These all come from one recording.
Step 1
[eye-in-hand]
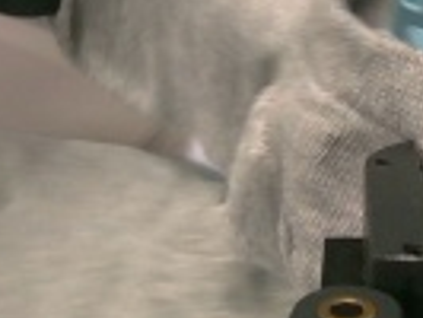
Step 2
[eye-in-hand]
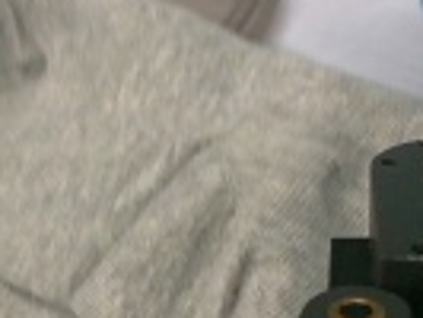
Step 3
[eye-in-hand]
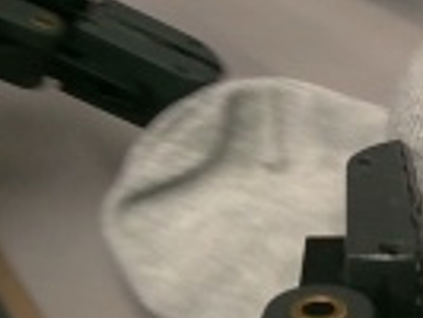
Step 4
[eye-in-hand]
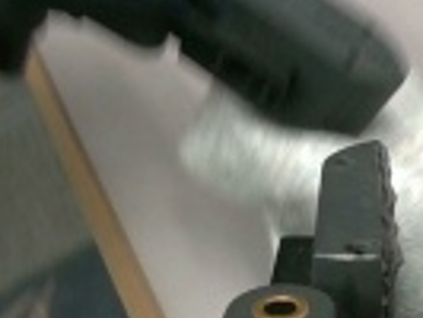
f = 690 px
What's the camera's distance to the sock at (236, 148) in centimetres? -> 14.1 cm
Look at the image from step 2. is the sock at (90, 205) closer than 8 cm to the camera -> No
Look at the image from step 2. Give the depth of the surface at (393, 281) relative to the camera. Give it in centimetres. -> 7.2 cm
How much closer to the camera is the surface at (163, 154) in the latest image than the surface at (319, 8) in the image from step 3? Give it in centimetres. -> 4.0 cm
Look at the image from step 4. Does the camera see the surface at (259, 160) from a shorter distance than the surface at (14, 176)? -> Yes
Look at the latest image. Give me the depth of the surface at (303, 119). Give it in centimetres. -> 13.4 cm
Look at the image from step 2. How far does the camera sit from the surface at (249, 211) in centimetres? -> 13.8 cm
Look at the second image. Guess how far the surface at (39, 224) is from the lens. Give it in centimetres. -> 17.1 cm
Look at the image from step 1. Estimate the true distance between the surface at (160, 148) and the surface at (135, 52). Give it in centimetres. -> 5.8 cm
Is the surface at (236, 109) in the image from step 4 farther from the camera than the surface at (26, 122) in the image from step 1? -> No
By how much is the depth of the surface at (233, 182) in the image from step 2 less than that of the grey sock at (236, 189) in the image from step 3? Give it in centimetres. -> 4.5 cm
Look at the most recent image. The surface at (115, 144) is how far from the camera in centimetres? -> 22.3 cm
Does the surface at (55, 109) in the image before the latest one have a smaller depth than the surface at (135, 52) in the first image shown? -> No
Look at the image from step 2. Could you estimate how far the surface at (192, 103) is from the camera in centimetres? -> 17.0 cm
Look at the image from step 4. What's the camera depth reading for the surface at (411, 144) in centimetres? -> 12.2 cm
